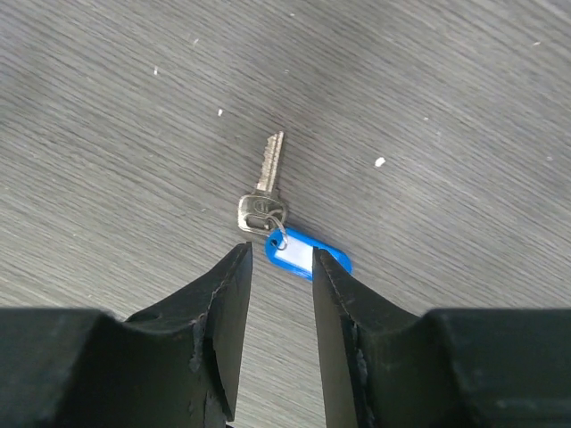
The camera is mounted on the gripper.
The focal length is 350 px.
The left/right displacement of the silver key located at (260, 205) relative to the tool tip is 0.01 meters left.
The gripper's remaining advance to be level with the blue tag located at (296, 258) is 0.02 meters.
